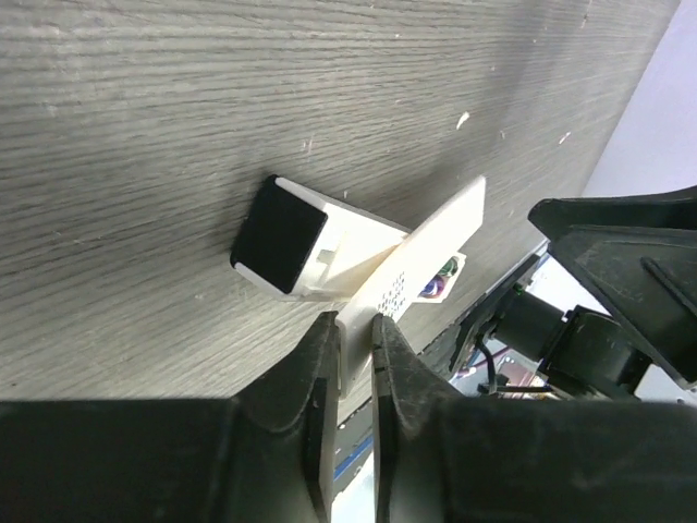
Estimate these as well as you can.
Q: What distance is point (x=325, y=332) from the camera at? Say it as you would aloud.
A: twelve centimetres
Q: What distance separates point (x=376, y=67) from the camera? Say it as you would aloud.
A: fifteen centimetres
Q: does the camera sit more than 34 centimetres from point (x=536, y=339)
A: yes
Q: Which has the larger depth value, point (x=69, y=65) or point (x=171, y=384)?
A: point (x=171, y=384)
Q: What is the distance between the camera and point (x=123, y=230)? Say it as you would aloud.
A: ten centimetres
